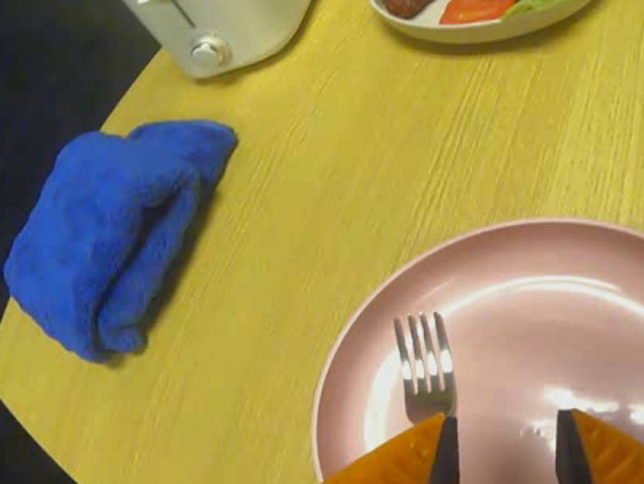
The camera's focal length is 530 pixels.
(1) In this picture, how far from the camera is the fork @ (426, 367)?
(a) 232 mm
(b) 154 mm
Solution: a
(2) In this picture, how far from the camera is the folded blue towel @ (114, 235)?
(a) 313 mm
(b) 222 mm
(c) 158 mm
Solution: a
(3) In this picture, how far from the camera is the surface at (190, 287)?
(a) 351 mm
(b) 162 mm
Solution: a
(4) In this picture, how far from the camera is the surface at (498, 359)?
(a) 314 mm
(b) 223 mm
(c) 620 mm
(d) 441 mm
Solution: b
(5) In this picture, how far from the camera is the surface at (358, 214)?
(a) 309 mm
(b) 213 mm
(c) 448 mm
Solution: a
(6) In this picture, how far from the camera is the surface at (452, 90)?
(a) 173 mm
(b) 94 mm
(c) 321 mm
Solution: c
